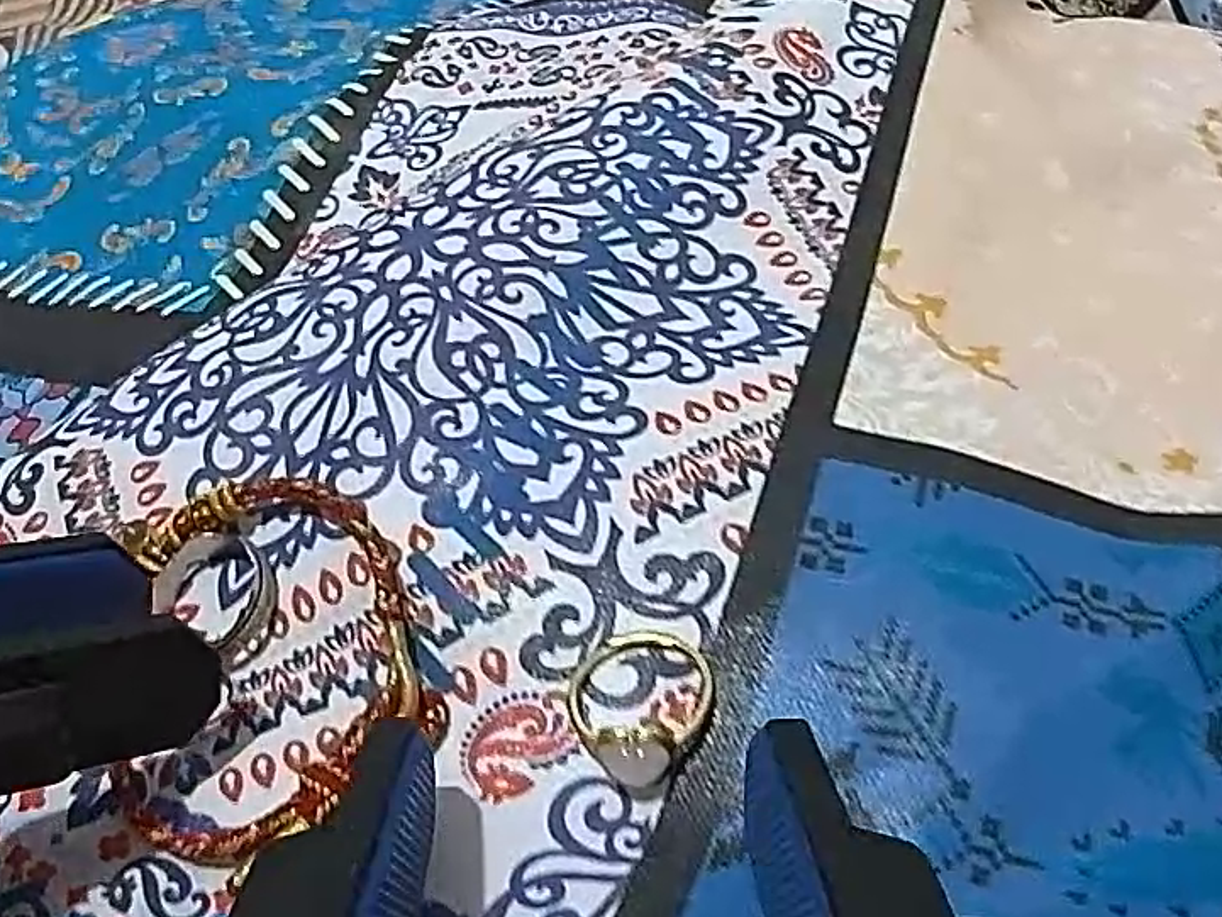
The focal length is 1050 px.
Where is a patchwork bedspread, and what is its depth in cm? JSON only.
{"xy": [943, 219], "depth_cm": 20.0}
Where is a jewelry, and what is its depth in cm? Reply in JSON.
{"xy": [641, 755], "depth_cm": 13.0}
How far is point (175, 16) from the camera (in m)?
0.379
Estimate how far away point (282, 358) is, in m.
0.182
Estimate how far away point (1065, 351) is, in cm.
17.4
